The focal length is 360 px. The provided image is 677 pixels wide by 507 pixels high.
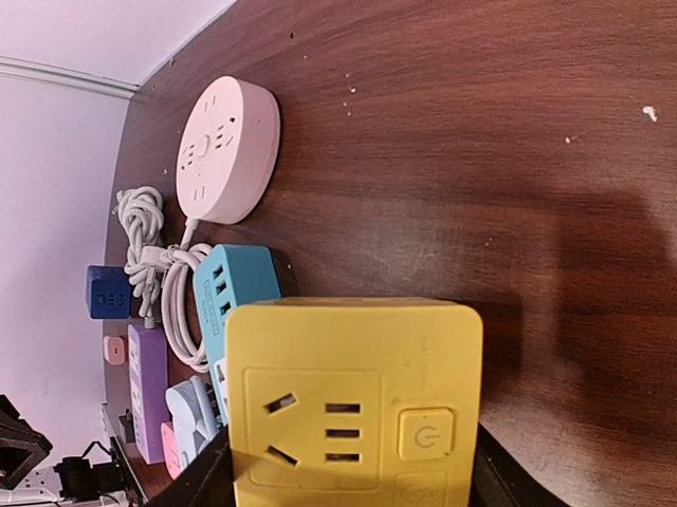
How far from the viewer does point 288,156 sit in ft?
0.673

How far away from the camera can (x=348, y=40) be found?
7.00 inches

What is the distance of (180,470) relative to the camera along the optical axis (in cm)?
27.4

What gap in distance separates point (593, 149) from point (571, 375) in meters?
0.075

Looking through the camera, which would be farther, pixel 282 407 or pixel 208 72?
pixel 208 72

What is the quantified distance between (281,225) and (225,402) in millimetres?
107

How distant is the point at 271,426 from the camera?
74 millimetres

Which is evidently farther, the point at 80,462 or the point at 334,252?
the point at 80,462

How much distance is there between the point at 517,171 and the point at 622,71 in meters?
0.056

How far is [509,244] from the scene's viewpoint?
11.7 centimetres

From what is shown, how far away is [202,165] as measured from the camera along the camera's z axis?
22.2cm

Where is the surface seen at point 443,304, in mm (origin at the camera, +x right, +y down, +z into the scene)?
(23, 12, 80)

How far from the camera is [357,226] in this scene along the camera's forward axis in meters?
0.166

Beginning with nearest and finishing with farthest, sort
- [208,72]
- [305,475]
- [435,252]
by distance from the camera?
[305,475]
[435,252]
[208,72]

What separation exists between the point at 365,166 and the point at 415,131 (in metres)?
0.030

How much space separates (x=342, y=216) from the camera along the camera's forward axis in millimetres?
172

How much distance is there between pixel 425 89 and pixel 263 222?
0.409ft

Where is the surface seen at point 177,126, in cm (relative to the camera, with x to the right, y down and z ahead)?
(-18.4, -13.8, 35.1)

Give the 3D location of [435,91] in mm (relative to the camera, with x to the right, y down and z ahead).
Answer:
(39, -68, 140)

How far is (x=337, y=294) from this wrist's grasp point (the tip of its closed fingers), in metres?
0.086

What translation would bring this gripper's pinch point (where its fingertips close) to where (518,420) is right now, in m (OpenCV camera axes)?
(0.061, 0.006, 0.015)

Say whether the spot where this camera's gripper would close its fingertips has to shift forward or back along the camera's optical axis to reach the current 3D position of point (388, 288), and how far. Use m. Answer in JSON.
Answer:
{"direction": "forward", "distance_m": 0.059}

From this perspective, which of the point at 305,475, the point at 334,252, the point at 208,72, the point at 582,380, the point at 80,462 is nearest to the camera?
the point at 305,475

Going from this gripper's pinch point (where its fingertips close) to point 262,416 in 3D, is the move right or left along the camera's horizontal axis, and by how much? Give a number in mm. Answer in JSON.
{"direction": "left", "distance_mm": 20}

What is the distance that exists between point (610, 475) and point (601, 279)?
0.225 feet

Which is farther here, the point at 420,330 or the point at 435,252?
the point at 435,252

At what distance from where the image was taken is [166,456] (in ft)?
0.984
